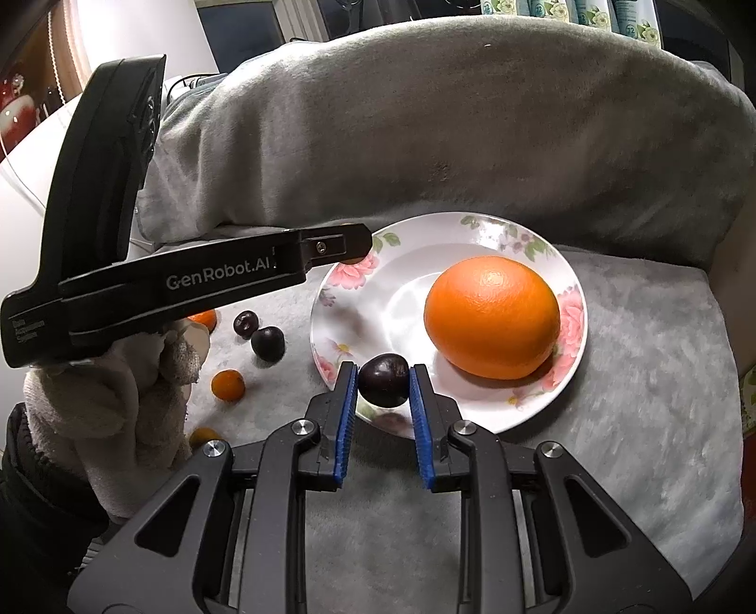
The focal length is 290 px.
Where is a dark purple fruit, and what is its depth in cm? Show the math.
Pixel: (384, 376)
Endpoints: (383, 353), (383, 407)
Size in pixels = 407 - 353 = 54 px
Real size ~ 2.3 cm
Distance from the camera = focal length * real size / size in pixels = 290 * 2.3 / 54 = 12.4 cm
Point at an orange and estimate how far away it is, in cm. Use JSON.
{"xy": [492, 314], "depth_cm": 12.4}
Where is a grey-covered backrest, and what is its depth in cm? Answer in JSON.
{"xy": [597, 139], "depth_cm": 14.2}
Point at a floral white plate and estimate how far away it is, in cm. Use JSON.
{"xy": [368, 305], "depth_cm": 21.0}
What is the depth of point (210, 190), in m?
0.298
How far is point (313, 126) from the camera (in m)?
0.207
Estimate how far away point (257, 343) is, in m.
0.206
